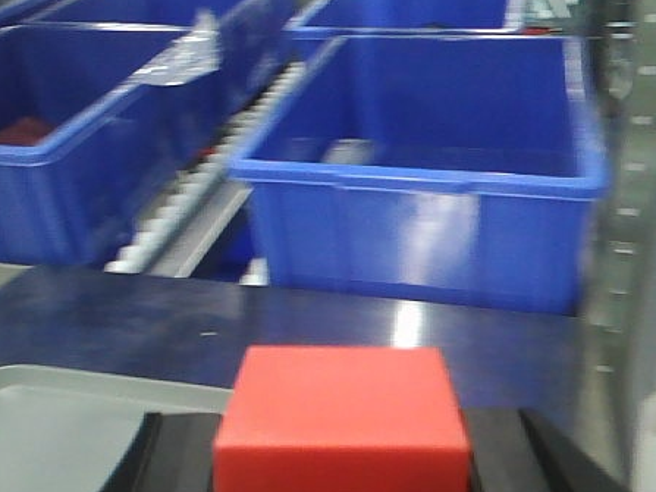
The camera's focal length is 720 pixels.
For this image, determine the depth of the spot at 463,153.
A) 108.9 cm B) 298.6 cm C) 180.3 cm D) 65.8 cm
A) 108.9 cm
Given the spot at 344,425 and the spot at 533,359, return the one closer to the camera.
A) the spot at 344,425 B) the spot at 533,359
A) the spot at 344,425
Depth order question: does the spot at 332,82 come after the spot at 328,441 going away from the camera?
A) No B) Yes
B) Yes
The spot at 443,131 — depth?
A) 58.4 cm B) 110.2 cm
B) 110.2 cm
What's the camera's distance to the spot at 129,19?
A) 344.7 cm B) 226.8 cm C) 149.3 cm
C) 149.3 cm
